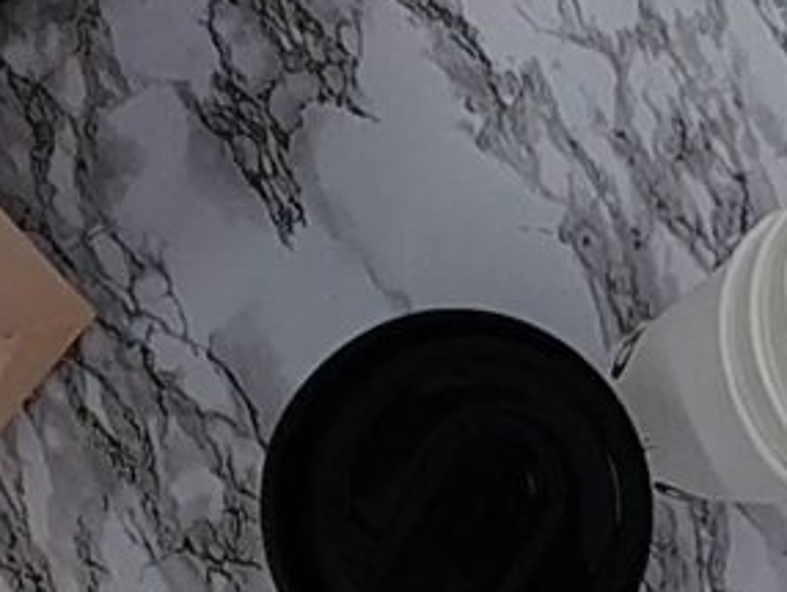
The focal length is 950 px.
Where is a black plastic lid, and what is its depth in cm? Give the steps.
Position in the image: (458, 474)
Edges: (262, 512), (650, 512)
Span in pixels = 650 - 262 = 388 px
Actual span ≈ 8.4 cm
Distance = focal length × actual span / span in pixels = 950 × 8.4 / 388 = 20.6 cm
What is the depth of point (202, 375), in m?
0.30
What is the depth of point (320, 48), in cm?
32.8
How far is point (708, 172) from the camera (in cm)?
37.4
